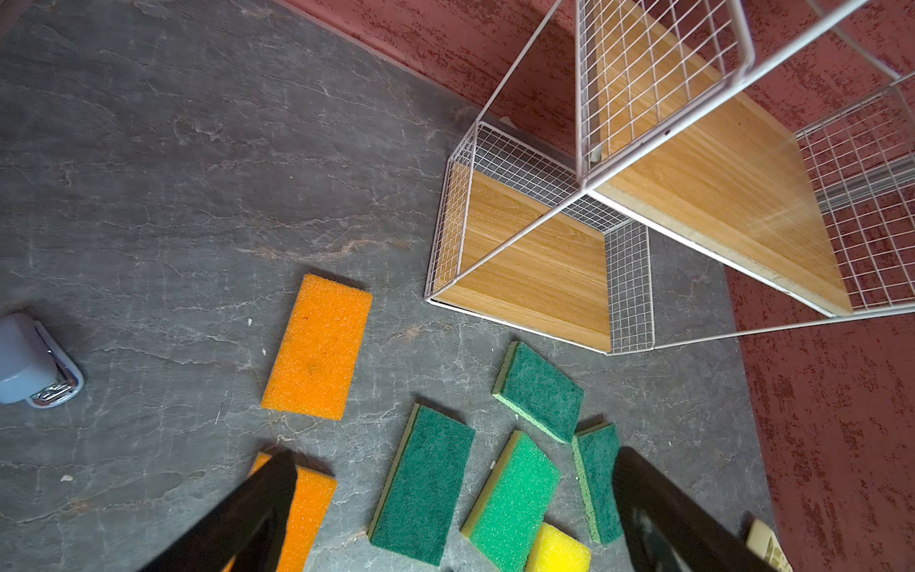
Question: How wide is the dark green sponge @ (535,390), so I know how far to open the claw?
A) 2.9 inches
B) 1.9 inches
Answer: A

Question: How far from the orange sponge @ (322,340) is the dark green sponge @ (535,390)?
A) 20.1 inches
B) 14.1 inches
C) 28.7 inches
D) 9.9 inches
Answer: D

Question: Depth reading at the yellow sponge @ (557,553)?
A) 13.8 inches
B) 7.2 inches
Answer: A

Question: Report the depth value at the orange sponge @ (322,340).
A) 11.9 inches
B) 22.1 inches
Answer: A

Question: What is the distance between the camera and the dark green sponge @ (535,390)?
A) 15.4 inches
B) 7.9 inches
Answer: A

